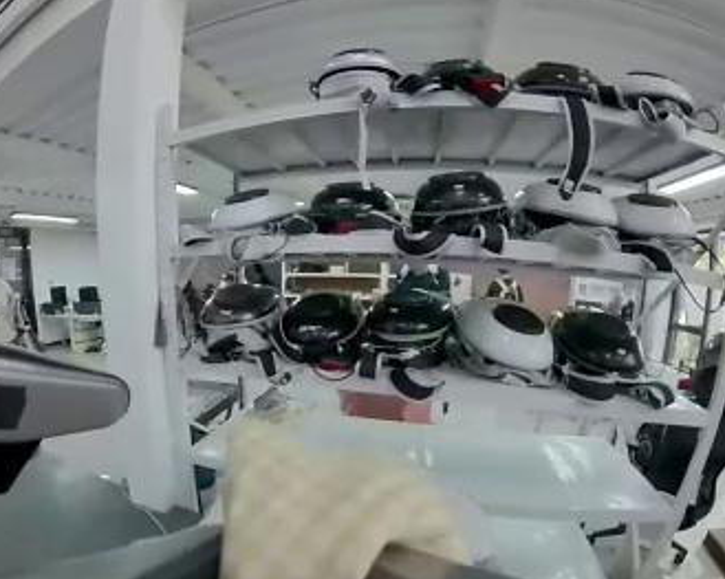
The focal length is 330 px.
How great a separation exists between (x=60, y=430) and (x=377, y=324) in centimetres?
106.1

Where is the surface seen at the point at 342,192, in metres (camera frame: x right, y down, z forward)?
(-0.059, -0.321, 1.126)

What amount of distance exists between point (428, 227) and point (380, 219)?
0.465ft

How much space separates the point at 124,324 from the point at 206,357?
36.4 cm

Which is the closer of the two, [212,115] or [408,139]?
[408,139]

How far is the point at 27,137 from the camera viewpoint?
86.84 inches

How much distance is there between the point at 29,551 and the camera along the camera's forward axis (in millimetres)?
589

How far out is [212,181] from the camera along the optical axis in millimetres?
3866

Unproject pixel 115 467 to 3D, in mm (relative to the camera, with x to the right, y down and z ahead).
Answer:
(-1371, 977, 1349)

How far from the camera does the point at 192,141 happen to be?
1075 mm

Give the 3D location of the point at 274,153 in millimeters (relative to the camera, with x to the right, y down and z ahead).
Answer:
(-342, -580, 1357)

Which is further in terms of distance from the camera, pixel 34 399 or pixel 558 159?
pixel 558 159

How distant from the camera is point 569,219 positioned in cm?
95.0

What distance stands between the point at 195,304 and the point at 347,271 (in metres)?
4.932

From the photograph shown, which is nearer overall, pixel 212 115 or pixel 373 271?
pixel 212 115

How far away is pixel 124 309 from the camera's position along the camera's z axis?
1023 millimetres

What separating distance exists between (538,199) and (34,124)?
3.759 m

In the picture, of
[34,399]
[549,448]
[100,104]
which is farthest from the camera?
[549,448]

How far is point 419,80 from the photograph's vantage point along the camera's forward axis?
89.9 cm

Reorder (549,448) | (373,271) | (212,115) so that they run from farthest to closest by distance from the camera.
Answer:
1. (373,271)
2. (212,115)
3. (549,448)

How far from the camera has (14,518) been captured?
2.318 ft

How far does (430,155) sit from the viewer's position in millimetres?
1452

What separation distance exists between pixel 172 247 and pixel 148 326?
1.017 feet
